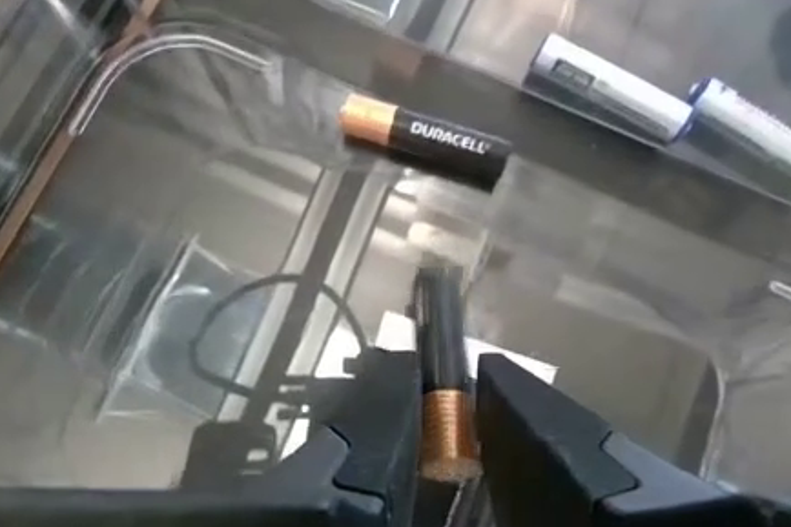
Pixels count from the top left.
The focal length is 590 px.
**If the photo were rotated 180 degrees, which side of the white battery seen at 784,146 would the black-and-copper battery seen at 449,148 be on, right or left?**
right

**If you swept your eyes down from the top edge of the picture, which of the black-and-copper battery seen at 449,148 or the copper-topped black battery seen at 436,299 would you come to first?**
the black-and-copper battery

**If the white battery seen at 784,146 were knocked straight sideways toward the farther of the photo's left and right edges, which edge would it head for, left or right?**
left

